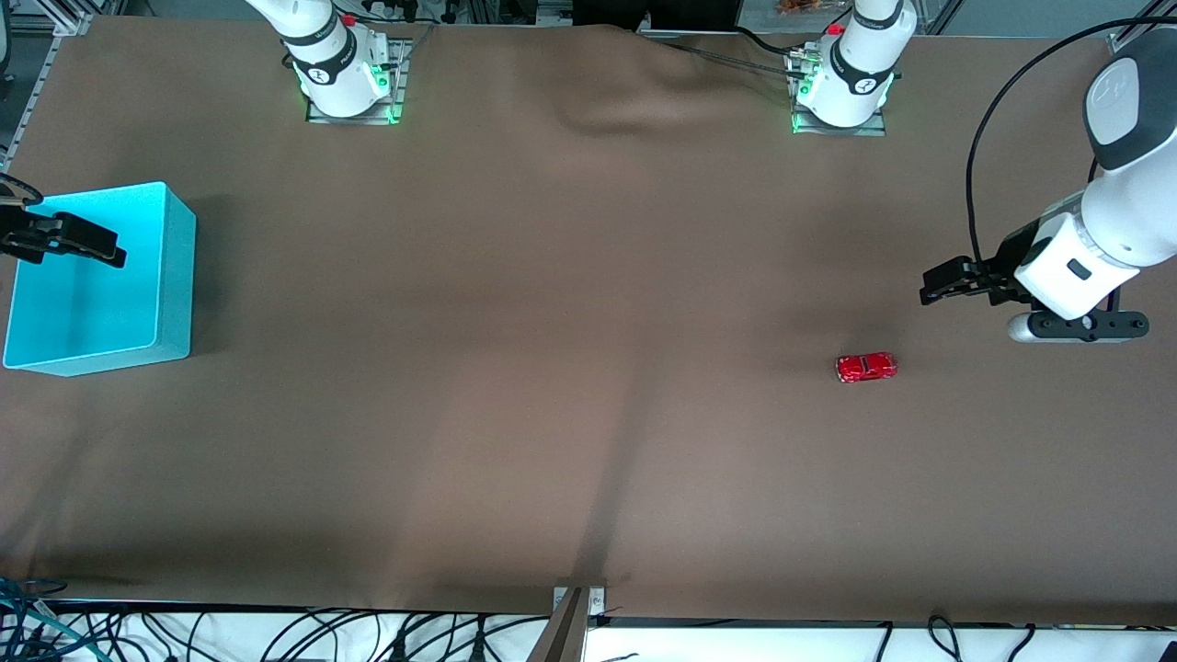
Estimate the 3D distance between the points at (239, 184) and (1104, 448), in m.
1.686
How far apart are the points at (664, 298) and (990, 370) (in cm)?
60.1
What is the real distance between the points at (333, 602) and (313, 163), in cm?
83.5
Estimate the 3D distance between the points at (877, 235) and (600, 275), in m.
0.545
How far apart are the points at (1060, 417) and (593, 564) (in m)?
0.860
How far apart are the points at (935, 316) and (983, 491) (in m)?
0.316
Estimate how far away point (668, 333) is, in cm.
110.5
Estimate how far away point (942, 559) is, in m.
0.983
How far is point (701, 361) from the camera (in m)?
1.087
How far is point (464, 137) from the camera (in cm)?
123.7
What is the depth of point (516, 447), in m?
1.036
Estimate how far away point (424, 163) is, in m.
1.218
